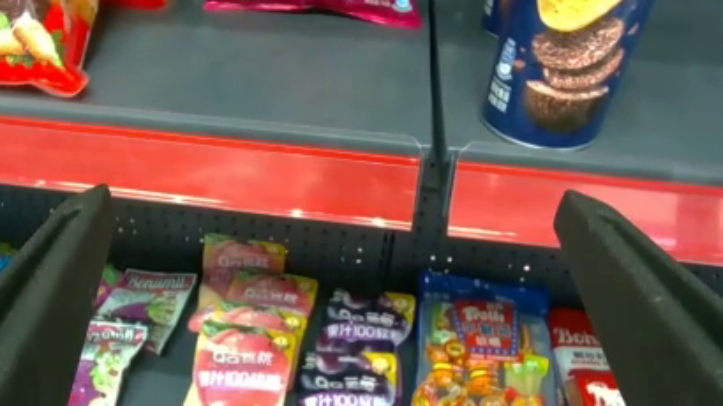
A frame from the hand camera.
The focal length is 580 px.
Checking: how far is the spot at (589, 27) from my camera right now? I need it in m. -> approximately 0.287 meters
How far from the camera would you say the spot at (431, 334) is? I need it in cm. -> approximately 67.5 centimeters
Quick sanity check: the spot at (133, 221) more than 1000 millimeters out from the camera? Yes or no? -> no
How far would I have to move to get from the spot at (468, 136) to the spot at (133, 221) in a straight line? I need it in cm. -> approximately 59.0 centimeters
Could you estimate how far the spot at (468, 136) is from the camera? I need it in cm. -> approximately 33.2 centimeters
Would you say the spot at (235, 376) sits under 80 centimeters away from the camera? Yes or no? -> yes
